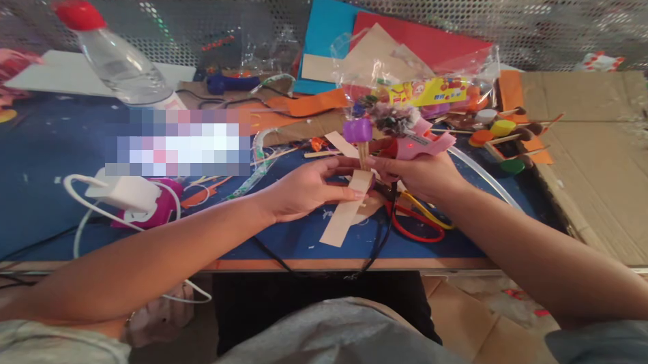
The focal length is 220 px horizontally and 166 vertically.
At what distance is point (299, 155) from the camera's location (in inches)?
15.45

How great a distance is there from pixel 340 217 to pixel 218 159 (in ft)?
0.824

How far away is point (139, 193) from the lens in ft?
0.914

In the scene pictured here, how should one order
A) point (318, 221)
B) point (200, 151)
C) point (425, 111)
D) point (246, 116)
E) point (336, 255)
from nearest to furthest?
point (336, 255) → point (318, 221) → point (200, 151) → point (246, 116) → point (425, 111)

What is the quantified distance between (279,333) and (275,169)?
336mm

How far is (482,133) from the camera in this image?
40.9 centimetres

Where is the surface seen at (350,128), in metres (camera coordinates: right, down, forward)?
(0.029, -0.075, 0.244)

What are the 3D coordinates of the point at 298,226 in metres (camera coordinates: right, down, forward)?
(-0.036, 0.084, 0.298)

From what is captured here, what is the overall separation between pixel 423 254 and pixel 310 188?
0.199m

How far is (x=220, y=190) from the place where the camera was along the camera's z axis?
0.339 metres

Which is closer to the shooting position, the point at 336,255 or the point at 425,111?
the point at 336,255

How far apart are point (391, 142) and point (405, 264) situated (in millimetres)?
211

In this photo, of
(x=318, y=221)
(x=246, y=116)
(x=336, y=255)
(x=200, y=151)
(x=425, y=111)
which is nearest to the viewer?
(x=336, y=255)

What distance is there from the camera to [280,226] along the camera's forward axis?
29.8cm

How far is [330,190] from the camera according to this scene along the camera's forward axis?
0.235 metres

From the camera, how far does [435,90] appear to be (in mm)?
417

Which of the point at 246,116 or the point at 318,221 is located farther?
the point at 246,116

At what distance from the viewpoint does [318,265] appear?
27.1cm

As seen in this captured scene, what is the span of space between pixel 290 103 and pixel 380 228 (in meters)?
0.339

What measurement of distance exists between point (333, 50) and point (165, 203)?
419 millimetres

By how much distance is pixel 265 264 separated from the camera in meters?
0.268

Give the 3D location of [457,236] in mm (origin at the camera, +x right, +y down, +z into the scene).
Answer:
(188, 101, 297)
